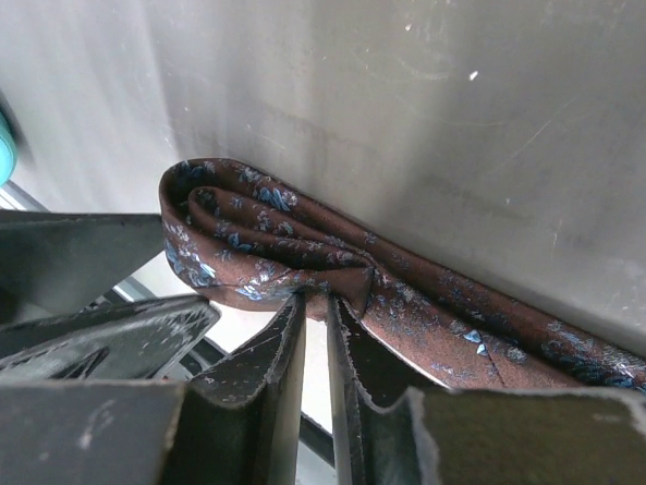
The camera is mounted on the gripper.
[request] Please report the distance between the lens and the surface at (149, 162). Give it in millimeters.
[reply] 208 millimeters
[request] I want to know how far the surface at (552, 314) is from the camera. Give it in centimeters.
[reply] 11.0 centimeters
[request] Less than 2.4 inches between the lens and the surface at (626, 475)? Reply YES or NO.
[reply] YES
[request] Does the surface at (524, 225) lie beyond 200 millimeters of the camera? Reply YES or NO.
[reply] NO
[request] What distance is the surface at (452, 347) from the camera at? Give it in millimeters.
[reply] 121 millimeters
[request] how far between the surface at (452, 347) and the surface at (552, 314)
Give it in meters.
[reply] 0.028 meters
